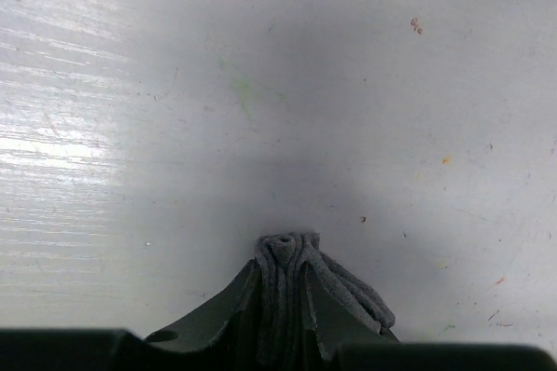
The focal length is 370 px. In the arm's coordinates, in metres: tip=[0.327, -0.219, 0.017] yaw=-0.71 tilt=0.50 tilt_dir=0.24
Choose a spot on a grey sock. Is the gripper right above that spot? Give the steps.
Grey sock: pixel (285, 298)
Going straight down, the gripper lands at: (282, 269)
Gap right in the image ≈ -0.002 m
Gap up in the image ≈ -0.007 m
Image right, in the arm's axes = (cos(yaw), sin(yaw)) = (cos(-0.71), sin(-0.71)) = (0.758, -0.652)
Image up, in the arm's axes = (-sin(yaw), cos(yaw)) = (0.652, 0.758)
Move = gap right × image right + gap up × image up = -0.002 × (0.758, -0.652) + (-0.007) × (0.652, 0.758) = (-0.006, -0.004) m
Target = tip + move = (0.327, -0.219) + (-0.006, -0.004) = (0.321, -0.223) m
Length of the move = √((-0.006)² + (-0.004)²) = 0.007 m
Lined up (within 0.02 m)? 0.007 < 0.02, so yes
